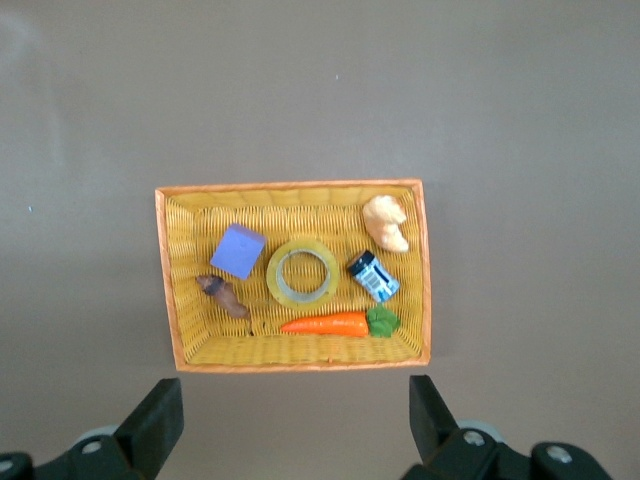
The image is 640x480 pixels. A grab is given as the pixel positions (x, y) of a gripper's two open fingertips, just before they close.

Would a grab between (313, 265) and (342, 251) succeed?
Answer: Yes

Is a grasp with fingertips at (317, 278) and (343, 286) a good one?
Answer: Yes

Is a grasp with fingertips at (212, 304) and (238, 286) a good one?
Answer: Yes

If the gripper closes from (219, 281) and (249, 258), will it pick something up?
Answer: No

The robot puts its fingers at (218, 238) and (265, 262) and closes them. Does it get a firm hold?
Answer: Yes

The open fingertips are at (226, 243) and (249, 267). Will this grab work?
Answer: No

